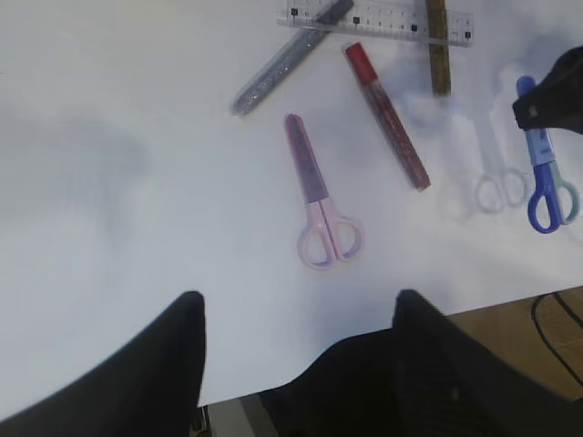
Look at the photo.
How far is the ruler at (x=371, y=18) from my fingertips?
A. 30.2 cm
B. 70.5 cm
C. 46.1 cm
D. 19.7 cm
Answer:
A
Is the blue scissors at (x=547, y=177) left or right of the robot hand?
A. left
B. right
Answer:
B
Can you tell me the distance from the gripper's fingers to the blade at (x=306, y=166)?
A. 45.9 cm
B. 23.2 cm
Answer:
B
How far forward is the blue scissors at (x=547, y=177), measured from the fingertips along where the gripper points?
A. 24.8 cm
B. 14.1 cm
Answer:
A
